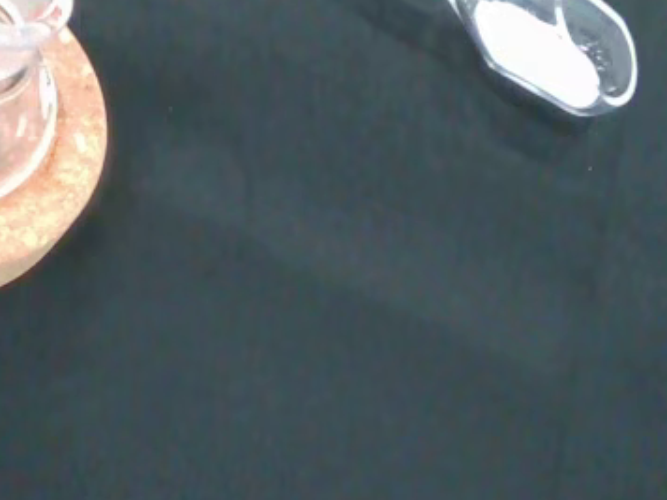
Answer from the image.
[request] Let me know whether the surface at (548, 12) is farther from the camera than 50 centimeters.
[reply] no
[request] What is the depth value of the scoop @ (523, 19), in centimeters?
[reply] 37.4
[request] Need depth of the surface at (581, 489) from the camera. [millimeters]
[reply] 349
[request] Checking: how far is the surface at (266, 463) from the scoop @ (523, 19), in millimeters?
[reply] 168
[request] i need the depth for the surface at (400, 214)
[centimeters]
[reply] 34.6
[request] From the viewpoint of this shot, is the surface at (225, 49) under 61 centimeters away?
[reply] yes
